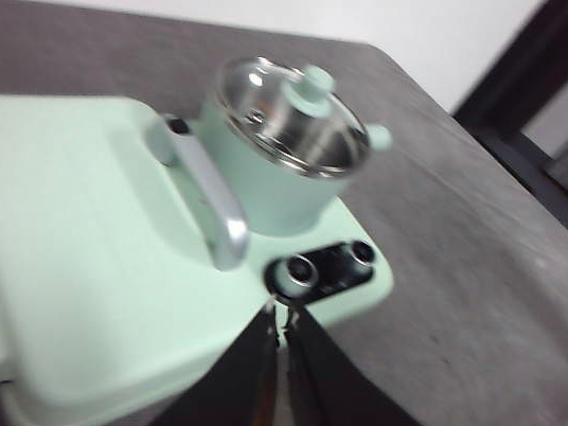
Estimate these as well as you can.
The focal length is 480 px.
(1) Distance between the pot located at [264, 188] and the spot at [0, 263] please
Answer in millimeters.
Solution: The estimated distance from the spot at [0, 263] to the pot located at [264, 188] is 198 mm.
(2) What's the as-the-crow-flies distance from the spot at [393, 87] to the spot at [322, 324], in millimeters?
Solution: The distance of the spot at [393, 87] from the spot at [322, 324] is about 711 mm.
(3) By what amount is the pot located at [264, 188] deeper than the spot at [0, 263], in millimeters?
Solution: Compared with the spot at [0, 263], the pot located at [264, 188] is farther from the lens by 113 mm.
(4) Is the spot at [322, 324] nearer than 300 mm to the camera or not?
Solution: No.
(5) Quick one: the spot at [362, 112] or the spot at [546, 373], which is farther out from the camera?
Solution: Between the spot at [546, 373] and the spot at [362, 112], the one lying at greater depth is the spot at [362, 112].
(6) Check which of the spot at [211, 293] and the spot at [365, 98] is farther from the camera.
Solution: When the spot at [211, 293] and the spot at [365, 98] are compared by camera distance, the farther is the spot at [365, 98].
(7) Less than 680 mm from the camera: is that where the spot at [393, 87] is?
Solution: No.
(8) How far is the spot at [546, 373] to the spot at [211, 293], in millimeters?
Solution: Between the spot at [546, 373] and the spot at [211, 293], the distance is 455 mm.
